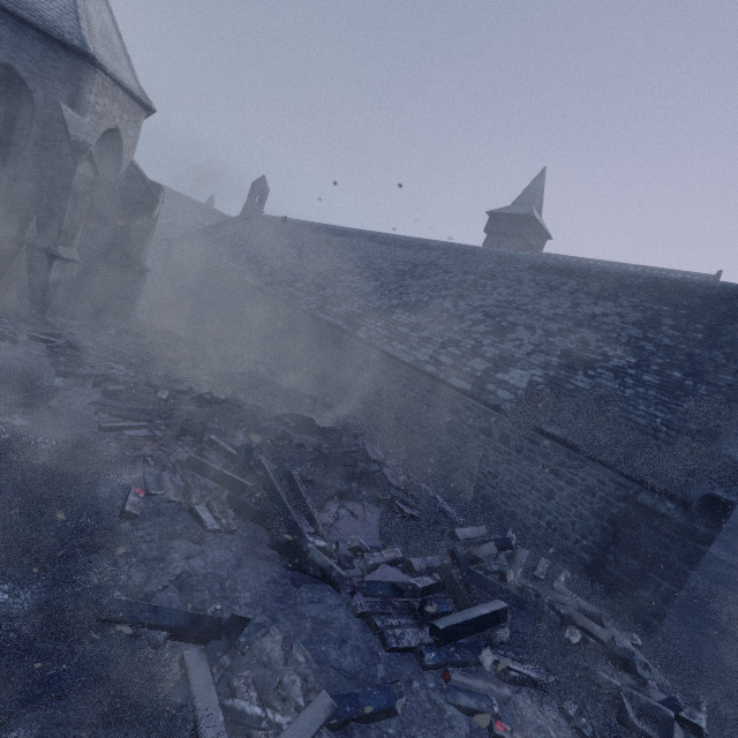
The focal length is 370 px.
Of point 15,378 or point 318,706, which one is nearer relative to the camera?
point 318,706

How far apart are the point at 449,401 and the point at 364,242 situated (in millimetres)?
16617

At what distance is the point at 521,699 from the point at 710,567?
1332cm

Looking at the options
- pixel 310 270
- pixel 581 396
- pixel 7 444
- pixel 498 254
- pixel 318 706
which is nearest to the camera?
pixel 318 706

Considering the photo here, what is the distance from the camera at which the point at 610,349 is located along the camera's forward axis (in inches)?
430

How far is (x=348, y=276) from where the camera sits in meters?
20.1

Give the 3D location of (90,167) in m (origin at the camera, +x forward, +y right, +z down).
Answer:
(10.20, -7.69, -5.56)

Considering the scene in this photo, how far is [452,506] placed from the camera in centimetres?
961

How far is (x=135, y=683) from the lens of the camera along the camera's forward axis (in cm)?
321

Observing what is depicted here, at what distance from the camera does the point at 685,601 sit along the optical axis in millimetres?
9711

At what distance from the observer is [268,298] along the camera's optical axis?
2109 cm

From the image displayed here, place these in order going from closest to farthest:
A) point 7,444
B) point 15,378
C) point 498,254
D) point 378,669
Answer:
point 378,669, point 7,444, point 15,378, point 498,254

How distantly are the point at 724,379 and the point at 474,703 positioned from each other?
9667 millimetres

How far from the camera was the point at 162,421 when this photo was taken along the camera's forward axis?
26.5 feet

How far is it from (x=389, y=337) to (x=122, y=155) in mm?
10950

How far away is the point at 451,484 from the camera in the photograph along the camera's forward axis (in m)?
11.0

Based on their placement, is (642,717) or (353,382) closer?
(642,717)

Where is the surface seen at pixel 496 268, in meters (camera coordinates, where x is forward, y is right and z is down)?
(17.03, 5.88, -4.66)

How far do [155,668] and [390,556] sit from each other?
3.62 metres

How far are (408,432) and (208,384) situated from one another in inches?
253

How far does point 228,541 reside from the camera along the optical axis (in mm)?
5633

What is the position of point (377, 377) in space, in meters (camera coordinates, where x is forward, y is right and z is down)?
(13.87, 0.33, 0.33)
